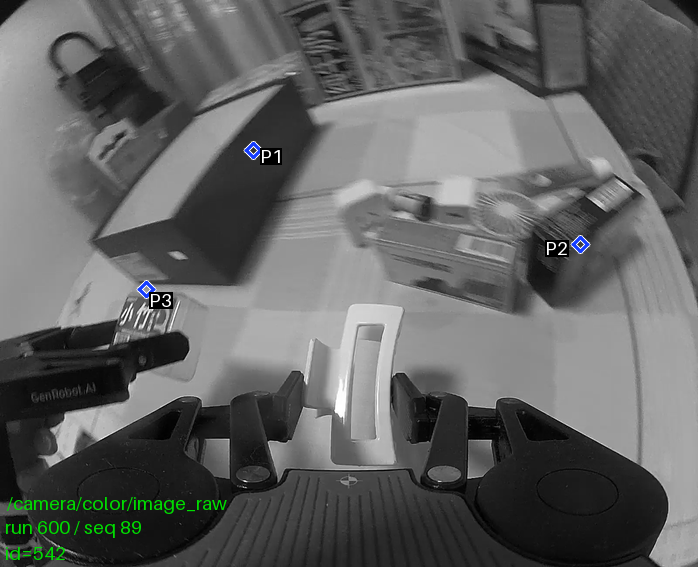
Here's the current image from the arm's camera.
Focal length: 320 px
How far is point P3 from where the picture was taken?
0.445 m
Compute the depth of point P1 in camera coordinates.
0.378 m
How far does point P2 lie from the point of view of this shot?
0.180 m
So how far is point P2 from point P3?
0.546 m
